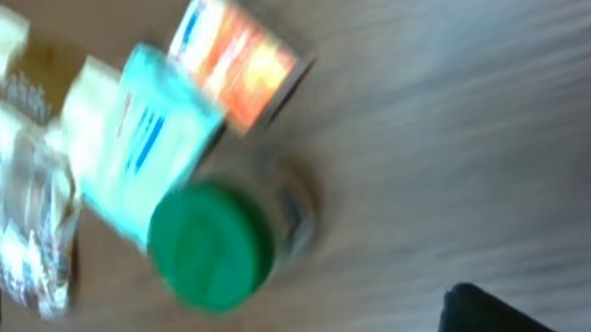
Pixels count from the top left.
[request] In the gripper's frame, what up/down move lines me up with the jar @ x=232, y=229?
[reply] down 0.083 m
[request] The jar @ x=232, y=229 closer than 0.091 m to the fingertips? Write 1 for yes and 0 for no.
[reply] 0
